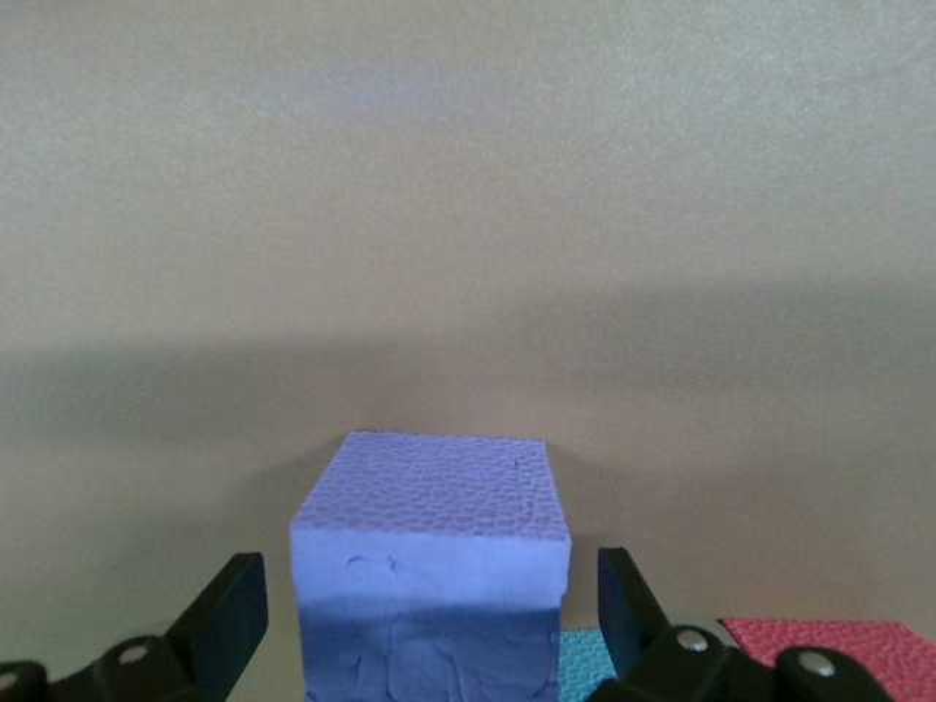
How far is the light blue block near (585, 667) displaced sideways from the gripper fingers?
For the light blue block near (585, 667): 0.045 m right.
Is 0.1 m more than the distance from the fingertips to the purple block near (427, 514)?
Yes.
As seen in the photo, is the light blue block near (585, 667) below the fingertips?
Yes.
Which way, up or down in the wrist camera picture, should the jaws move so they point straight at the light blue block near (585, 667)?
Move the hand down.
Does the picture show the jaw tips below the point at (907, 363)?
Yes.
